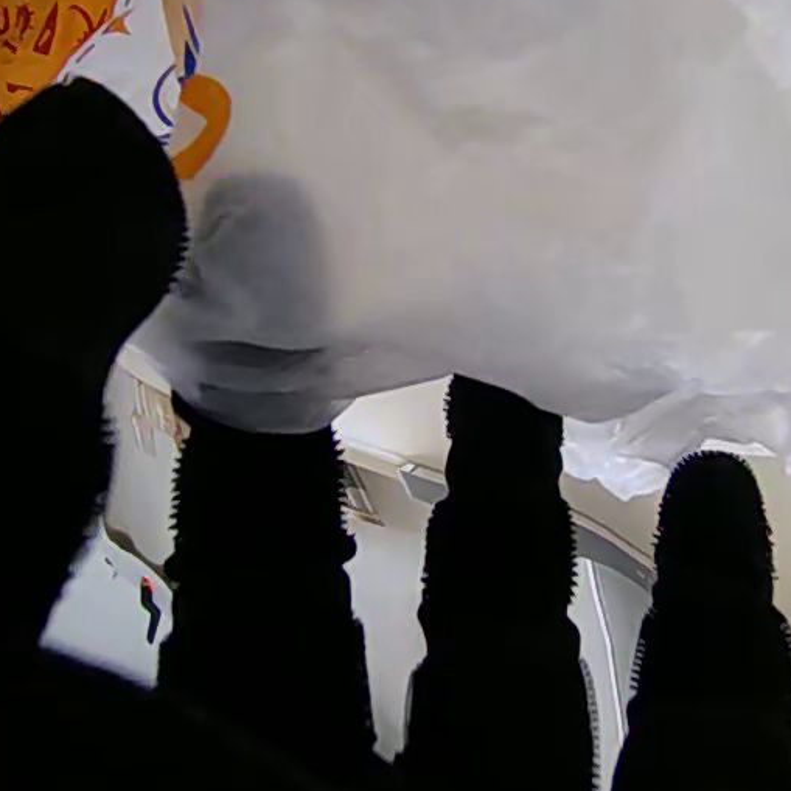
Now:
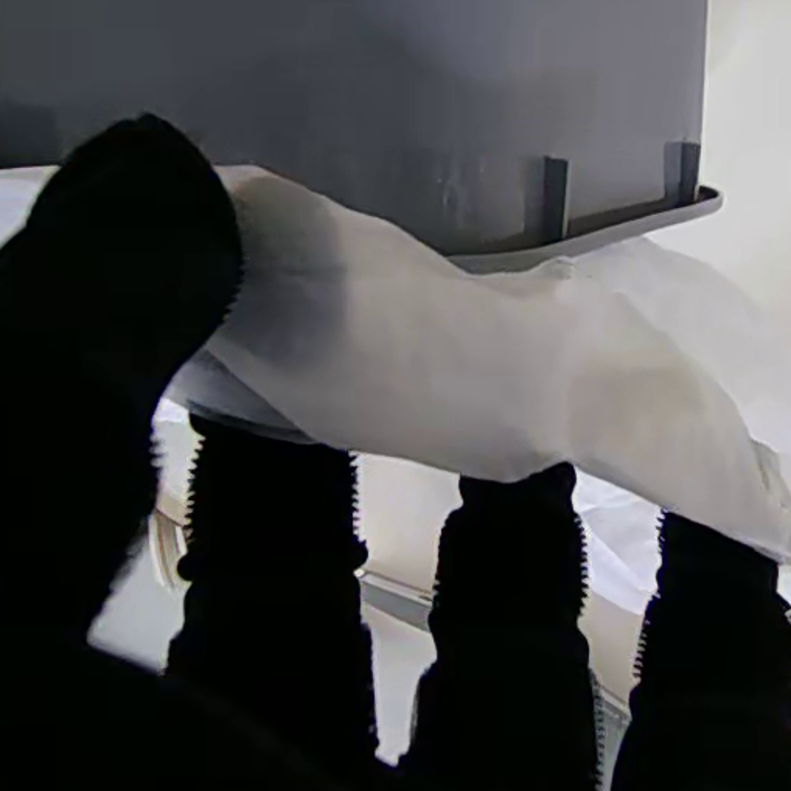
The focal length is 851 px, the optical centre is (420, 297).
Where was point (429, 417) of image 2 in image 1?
moved
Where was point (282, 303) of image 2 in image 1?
moved
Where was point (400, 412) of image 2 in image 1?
moved
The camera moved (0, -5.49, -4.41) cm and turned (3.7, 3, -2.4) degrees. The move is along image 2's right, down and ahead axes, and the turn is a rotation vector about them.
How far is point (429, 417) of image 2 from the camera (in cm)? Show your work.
Match in image 1: it moved, so can't triangulate
Depth by eye: about 11.5 cm
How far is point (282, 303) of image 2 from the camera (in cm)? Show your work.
Match in image 1: it moved, so can't triangulate
Depth by eye: about 10.7 cm
